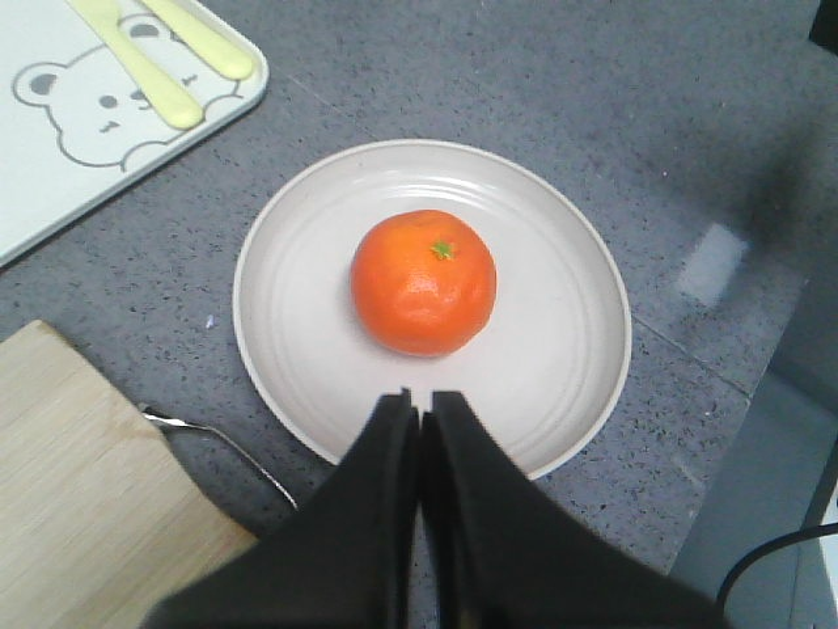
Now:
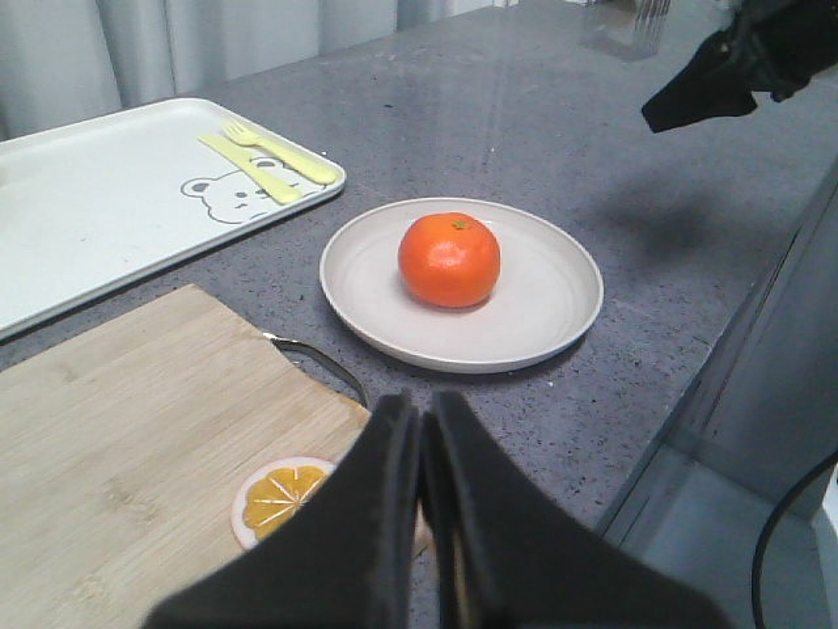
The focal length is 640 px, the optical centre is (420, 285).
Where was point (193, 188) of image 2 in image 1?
[31, 85]
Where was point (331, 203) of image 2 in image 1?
[248, 118]
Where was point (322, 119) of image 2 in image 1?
out of view
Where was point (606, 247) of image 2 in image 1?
[630, 211]
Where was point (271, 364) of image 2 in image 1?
[165, 491]
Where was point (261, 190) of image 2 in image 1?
[138, 93]
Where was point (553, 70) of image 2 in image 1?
out of view
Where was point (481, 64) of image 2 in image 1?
out of view
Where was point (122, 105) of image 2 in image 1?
out of view
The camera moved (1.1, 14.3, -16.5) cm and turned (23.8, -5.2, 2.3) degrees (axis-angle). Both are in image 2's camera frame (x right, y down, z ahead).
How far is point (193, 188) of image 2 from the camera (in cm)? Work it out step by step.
Same point in image 1: (31, 85)
Lens distortion: small
Without the rotation = (31, 85) rotated by (-23.8, 5.2, -2.3) degrees = (116, 374)
Disparity in y = 374 - 188 = 186 px
Pixels from centre = 374 - 285 = 89 px
Depth = (focal length × move down - pixels from centre × move ahead) / disparity = (640 × 14.3 - 89 × (-16.5)) / 186 = (9152 - (-1468.5)) / 186 = 10620.5 / 186 = 57.1 cm
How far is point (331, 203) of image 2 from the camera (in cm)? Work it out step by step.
Same point in image 1: (248, 118)
Lens distortion: small
Without the rotation = (248, 118) rotated by (-23.8, 5.2, -2.3) degrees = (311, 395)
Disparity in y = 395 - 203 = 192 px
Pixels from centre = 395 - 285 = 110 px
Depth = (focal length × move down - pixels from centre × move ahead) / disparity = (640 × 14.3 - 110 × (-16.5)) / 192 = (9152 - (-1815)) / 192 = 10967 / 192 = 57.1 cm
